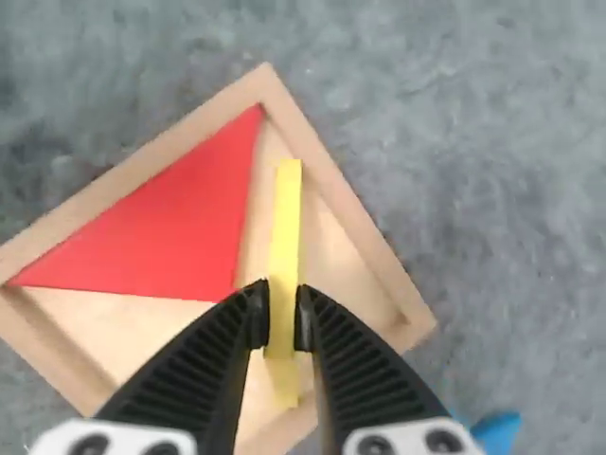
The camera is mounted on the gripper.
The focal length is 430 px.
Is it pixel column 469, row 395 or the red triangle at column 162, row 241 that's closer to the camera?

When pixel column 469, row 395 and the red triangle at column 162, row 241 are compared by distance to the camera, the closer is the red triangle at column 162, row 241.

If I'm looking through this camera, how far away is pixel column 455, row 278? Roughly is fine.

Pixel column 455, row 278 appears at a camera distance of 19 cm.

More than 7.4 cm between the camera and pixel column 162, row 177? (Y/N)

Y.

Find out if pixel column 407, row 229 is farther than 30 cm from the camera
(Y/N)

N.

